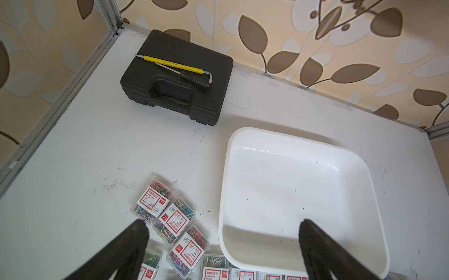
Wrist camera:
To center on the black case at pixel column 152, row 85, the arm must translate left.
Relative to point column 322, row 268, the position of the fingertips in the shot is higher.
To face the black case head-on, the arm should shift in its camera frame up.
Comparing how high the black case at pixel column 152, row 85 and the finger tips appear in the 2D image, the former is higher.
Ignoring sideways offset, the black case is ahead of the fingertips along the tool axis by 30.5 cm.
